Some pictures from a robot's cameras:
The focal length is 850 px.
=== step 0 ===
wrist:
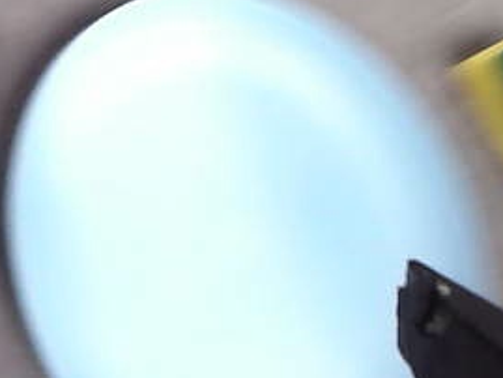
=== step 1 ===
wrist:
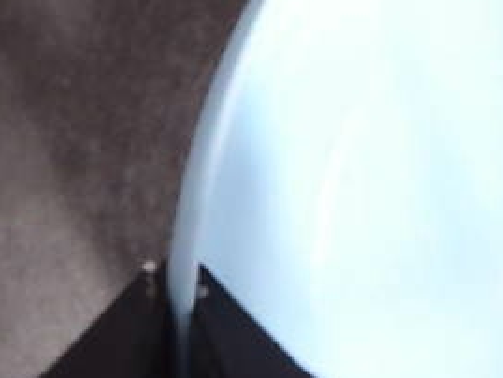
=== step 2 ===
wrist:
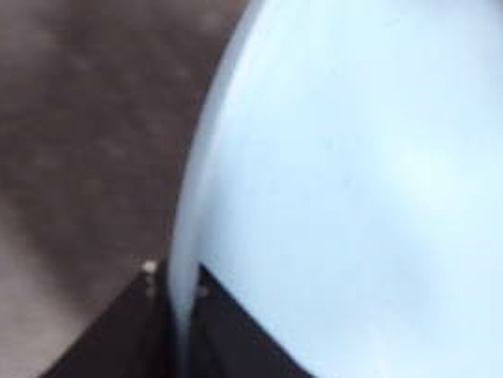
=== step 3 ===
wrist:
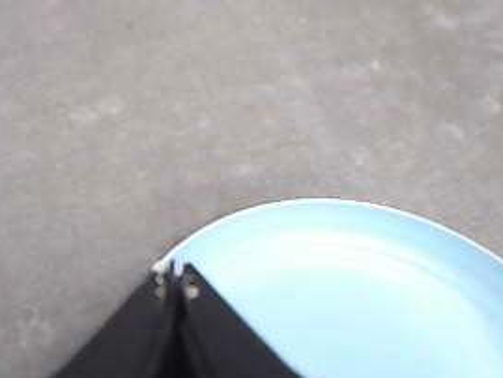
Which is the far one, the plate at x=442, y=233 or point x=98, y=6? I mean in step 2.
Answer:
Point x=98, y=6 lies farther out.
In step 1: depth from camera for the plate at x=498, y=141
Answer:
7.3 inches from the camera.
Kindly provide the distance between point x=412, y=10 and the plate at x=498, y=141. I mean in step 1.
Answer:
~1.4 inches
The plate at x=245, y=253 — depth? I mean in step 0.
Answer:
13.1 inches from the camera.
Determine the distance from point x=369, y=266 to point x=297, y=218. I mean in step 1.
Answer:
Looks like 0.8 inches.
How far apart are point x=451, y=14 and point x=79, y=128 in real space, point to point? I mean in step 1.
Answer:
Best guess: 4.3 inches.
